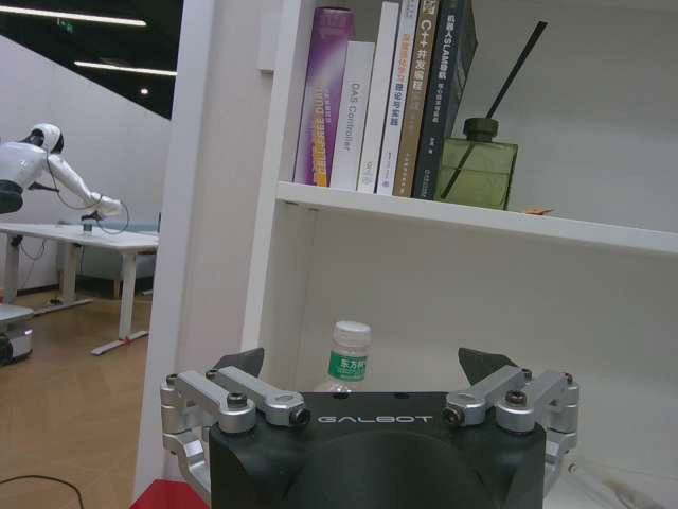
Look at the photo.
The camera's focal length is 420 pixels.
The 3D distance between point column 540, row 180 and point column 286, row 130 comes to 40.0 cm.
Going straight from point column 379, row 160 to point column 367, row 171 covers 1.8 cm.
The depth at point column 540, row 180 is 61.3 cm.
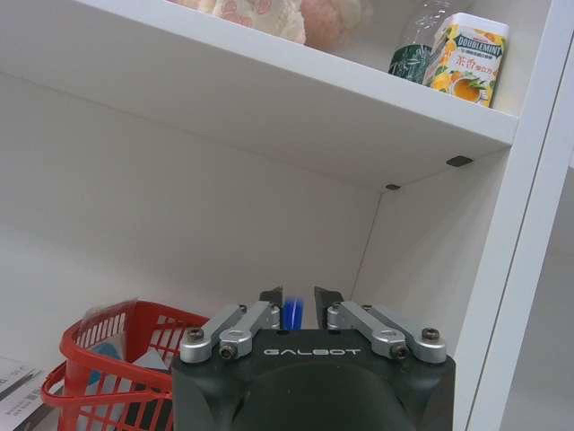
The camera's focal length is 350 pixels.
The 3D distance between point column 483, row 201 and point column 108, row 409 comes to 28.9 cm.
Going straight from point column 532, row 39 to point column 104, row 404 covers 36.8 cm.
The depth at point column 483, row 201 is 21.9 cm.
